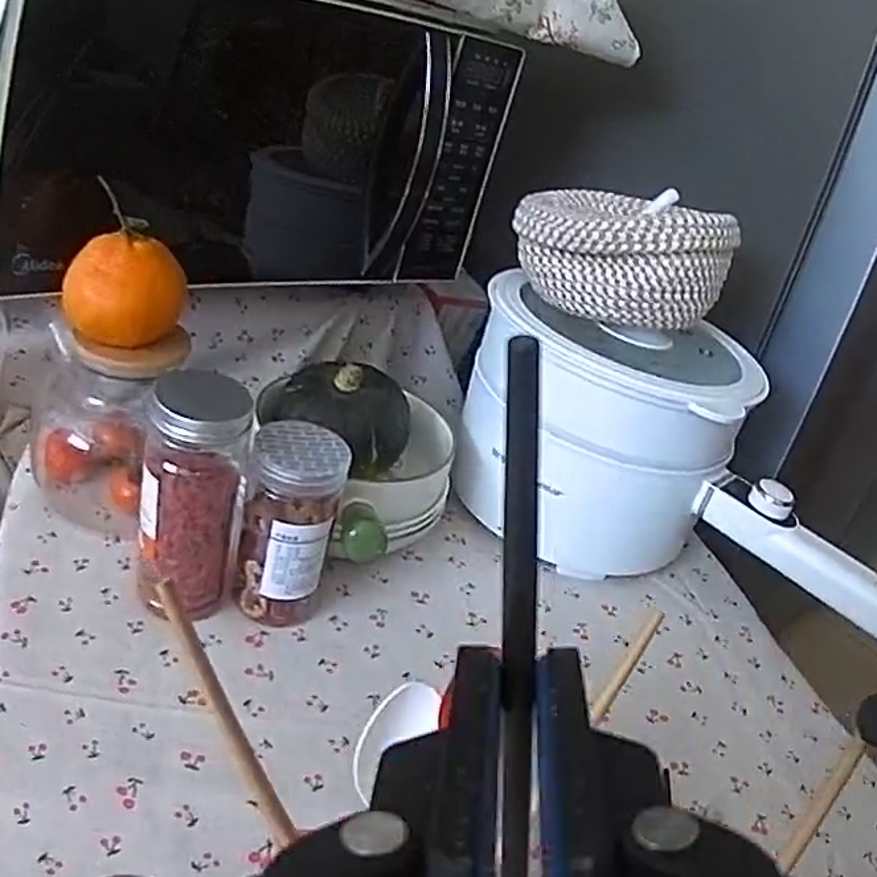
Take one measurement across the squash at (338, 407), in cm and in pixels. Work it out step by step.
True span ≈ 9.9 cm
Edges: (288, 377), (405, 446)
Apparent span = √((405 − 288)² + (446 − 377)²) = 136 px
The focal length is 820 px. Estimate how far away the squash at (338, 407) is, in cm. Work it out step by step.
Depth = focal length × true span ÷ apparent span = 820 × 9.9 ÷ 136 = 59.7 cm
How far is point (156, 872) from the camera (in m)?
0.33
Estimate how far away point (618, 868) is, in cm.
7.5
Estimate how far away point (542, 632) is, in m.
0.58
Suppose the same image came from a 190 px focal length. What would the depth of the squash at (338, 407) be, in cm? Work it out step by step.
Depth = focal length × true span ÷ apparent span = 190 × 9.9 ÷ 136 = 13.8 cm
